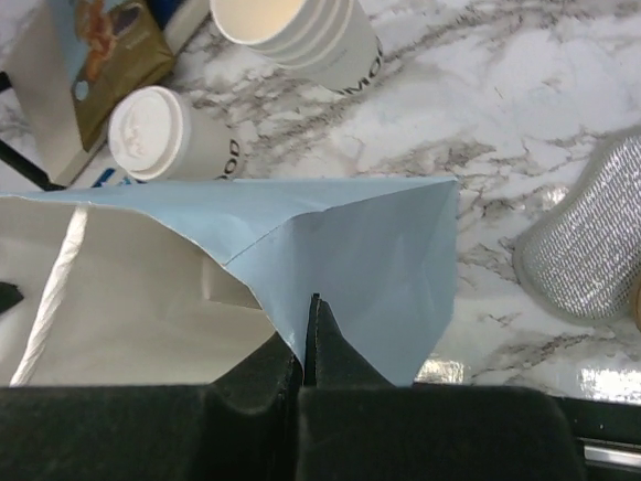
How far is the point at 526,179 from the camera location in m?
0.360

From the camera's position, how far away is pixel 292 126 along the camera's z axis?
471 mm

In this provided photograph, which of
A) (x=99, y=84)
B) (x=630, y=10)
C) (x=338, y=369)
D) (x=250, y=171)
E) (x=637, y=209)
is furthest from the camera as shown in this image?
(x=99, y=84)

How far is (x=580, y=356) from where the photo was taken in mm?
335

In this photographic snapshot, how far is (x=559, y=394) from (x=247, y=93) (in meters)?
0.434

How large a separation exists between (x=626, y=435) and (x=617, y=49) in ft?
0.983

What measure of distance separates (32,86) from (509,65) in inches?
26.13

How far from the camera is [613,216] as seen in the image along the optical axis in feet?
1.033

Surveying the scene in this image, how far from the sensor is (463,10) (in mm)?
390

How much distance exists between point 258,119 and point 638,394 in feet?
1.432

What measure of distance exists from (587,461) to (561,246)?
0.166 metres

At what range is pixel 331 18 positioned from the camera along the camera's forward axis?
309 mm

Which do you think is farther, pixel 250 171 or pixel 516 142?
pixel 250 171

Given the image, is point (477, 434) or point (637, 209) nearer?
point (477, 434)

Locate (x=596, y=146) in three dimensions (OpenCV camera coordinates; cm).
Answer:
(21.9, -7.5, 33.7)

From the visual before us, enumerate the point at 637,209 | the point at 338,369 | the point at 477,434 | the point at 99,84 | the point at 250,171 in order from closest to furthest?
the point at 477,434 → the point at 338,369 → the point at 637,209 → the point at 250,171 → the point at 99,84

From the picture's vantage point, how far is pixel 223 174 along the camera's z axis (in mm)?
478

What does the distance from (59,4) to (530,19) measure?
0.594m

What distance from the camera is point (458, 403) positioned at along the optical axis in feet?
0.106

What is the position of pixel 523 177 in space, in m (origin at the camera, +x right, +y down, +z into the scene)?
(0.171, -0.053, 0.361)

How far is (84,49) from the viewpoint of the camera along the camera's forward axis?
22.34 inches

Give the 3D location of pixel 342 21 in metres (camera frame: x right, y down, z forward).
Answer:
(0.016, -0.161, 0.321)

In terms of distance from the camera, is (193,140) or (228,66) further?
(228,66)
